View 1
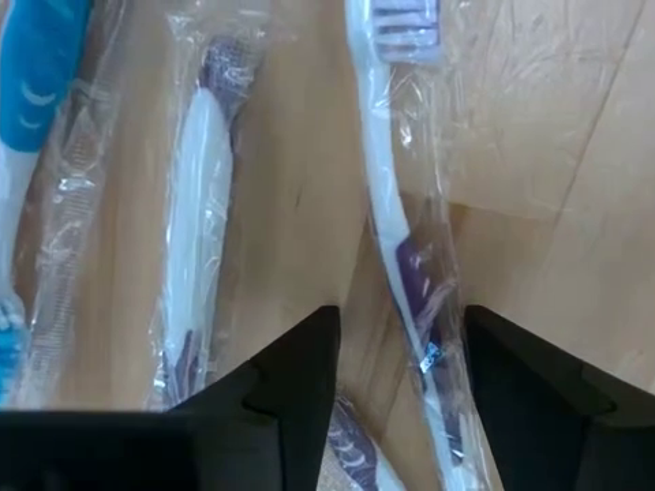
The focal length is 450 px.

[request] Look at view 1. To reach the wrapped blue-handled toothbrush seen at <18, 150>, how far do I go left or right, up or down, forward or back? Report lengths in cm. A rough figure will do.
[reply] 8 left, 4 up, 1 back
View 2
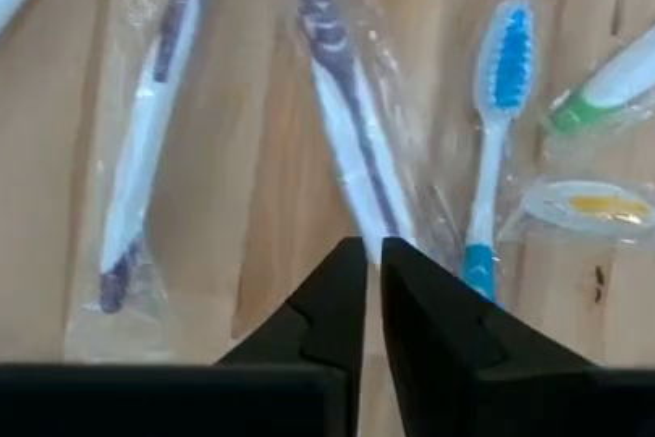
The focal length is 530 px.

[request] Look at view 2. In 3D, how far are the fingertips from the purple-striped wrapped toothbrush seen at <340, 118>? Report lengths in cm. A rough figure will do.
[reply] 5
